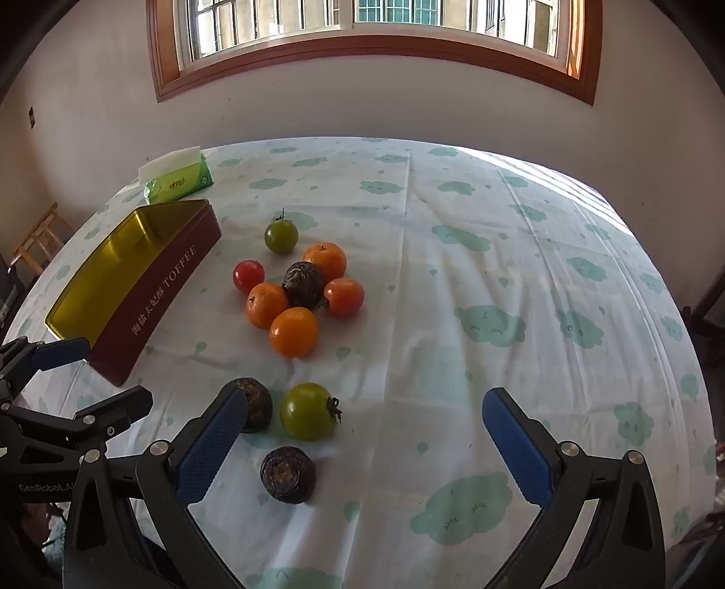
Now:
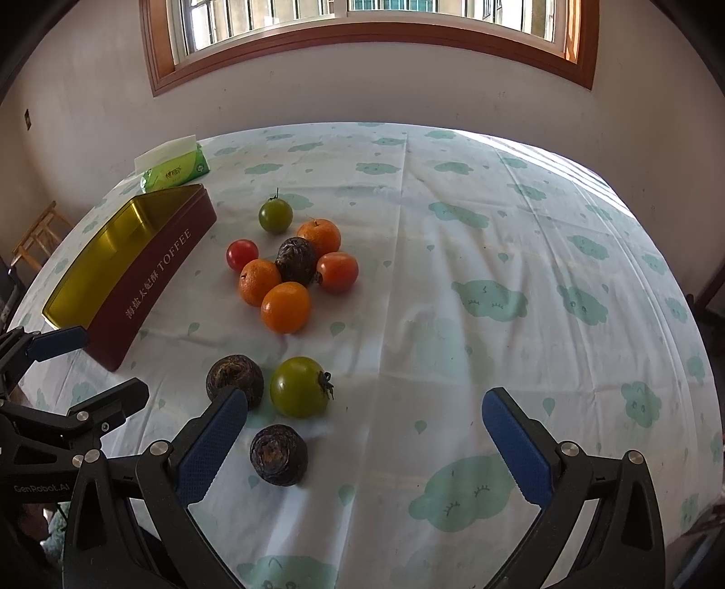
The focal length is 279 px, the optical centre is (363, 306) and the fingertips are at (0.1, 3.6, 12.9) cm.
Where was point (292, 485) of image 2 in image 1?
[300, 502]
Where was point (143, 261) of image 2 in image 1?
[149, 277]
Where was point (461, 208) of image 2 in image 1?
[463, 230]
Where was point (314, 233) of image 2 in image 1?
[320, 257]
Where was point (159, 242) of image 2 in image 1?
[165, 258]
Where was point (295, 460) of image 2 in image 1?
[305, 480]
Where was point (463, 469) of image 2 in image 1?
[462, 488]
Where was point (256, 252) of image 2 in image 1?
[262, 273]
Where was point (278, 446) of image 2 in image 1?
[289, 468]
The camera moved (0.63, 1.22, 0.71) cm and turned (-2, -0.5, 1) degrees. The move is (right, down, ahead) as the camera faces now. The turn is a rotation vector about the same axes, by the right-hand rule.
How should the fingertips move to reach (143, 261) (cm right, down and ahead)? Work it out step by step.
Match in image 1: (149, 277)
Lens distortion: too large to triangulate
Depth ~ 20.4 cm
Right of the camera ~ -21.1 cm
Down from the camera ~ -4.4 cm
Offset = (right, down, depth) - fingertips = (-21.1, -4.4, 20.4) - (0.1, 3.6, 12.9) = (-21.2, -8.0, 7.5) cm
Would the fingertips close on that exact spot? no
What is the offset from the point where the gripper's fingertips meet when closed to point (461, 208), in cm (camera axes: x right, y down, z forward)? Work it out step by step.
Match in image 1: (463, 230)
Lens distortion: too large to triangulate
Depth ~ 30.3 cm
Right of the camera ~ 11.6 cm
Down from the camera ~ -11.7 cm
Offset = (right, down, depth) - fingertips = (11.6, -11.7, 30.3) - (0.1, 3.6, 12.9) = (11.5, -15.3, 17.4) cm
Would the fingertips close on that exact spot? no
